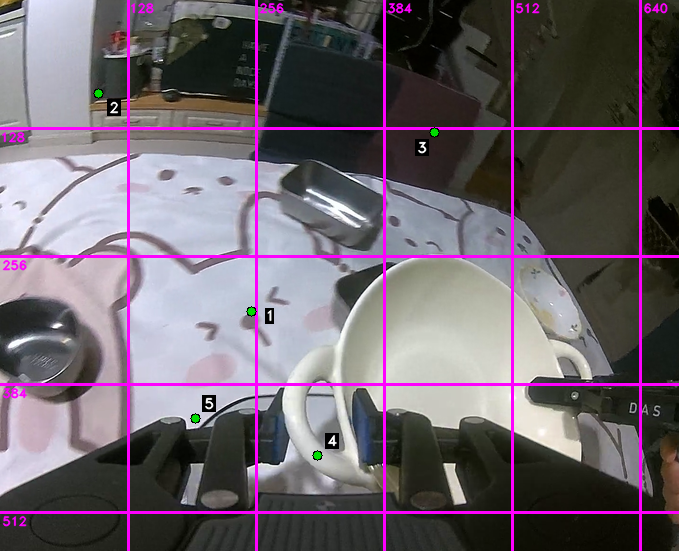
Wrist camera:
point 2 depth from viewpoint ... 59.9 in
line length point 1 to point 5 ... 5.0 in
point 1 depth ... 14.1 in
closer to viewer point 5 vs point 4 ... Point 4
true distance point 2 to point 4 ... 89.8 in
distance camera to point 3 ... 78.3 in
